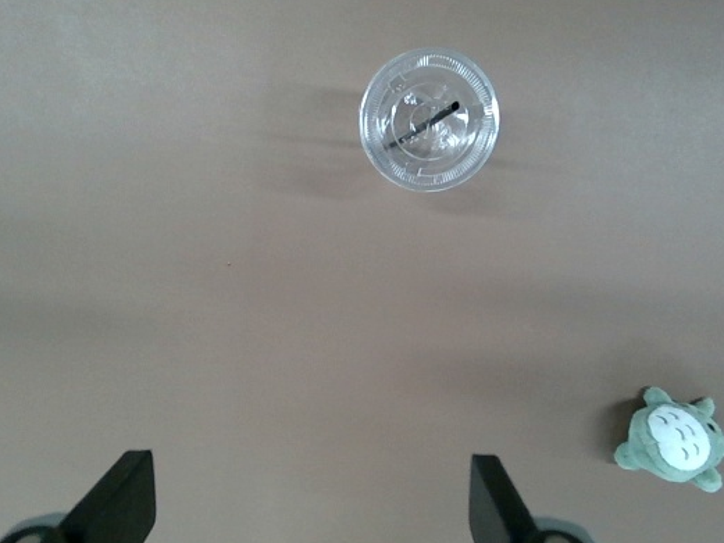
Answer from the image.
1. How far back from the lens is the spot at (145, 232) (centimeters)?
Roughly 53.3 centimeters.
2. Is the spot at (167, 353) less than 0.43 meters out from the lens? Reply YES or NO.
NO
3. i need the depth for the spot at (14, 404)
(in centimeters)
Maybe 57.5 centimeters.
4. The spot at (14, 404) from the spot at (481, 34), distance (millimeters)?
Close to 615 millimeters.
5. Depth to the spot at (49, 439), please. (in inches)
Around 23.0 inches.
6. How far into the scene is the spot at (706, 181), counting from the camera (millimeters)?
Roughly 524 millimeters from the viewpoint.
